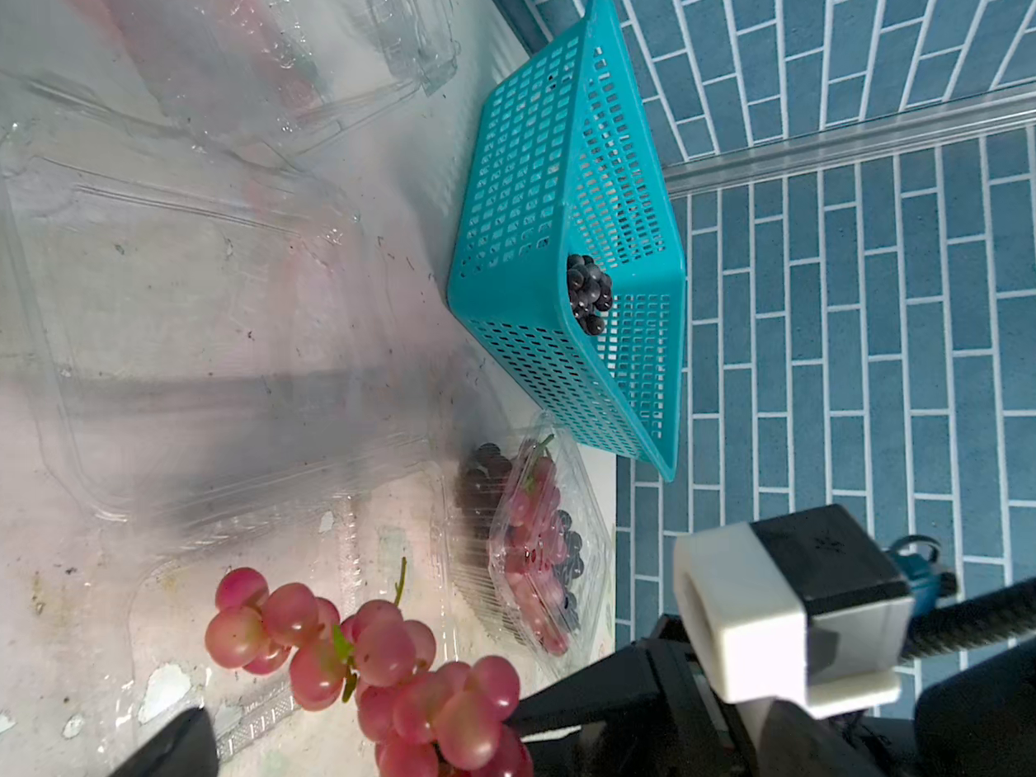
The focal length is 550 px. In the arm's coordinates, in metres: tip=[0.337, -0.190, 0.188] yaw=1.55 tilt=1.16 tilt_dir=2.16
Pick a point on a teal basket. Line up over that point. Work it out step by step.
Teal basket: pixel (563, 187)
Spot straight below the gripper: (9, 588)
Offset right in the image ≈ 0.209 m
Offset up in the image ≈ 0.181 m
Image right, in the arm's axes = (cos(yaw), sin(yaw)) = (cos(1.55), sin(1.55)) = (0.021, 1.000)
Image up, in the arm's axes = (-sin(yaw), cos(yaw)) = (-1.000, 0.021)
Move = offset right × image right + offset up × image up = 0.209 × (0.021, 1.000) + 0.181 × (-1.000, 0.021) = (-0.177, 0.213) m
New position = tip + move = (0.337, -0.190) + (-0.177, 0.213) = (0.160, 0.023) m
Length of the move = √((-0.177)² + 0.213²) = 0.277 m
Lined up already (within 0.02 m)? 0.277 ≥ 0.02, so no
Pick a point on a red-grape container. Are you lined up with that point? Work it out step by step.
Red-grape container: pixel (530, 538)
Spot straight below the gripper: (9, 588)
Offset right in the image ≈ 0.255 m
Offset up in the image ≈ -0.017 m (measured parallel to the ground, though from here the point appears above the landing spot)
Image right, in the arm's axes = (cos(yaw), sin(yaw)) = (cos(1.55), sin(1.55)) = (0.021, 1.000)
Image up, in the arm's axes = (-sin(yaw), cos(yaw)) = (-1.000, 0.021)
Move = offset right × image right + offset up × image up = 0.255 × (0.021, 1.000) + (-0.017) × (-1.000, 0.021) = (0.022, 0.255) m
New position = tip + move = (0.337, -0.190) + (0.022, 0.255) = (0.359, 0.065) m
Length of the move = √(0.022² + 0.255²) = 0.256 m
Lined up (within 0.02 m)? 0.256 ≥ 0.02, so no
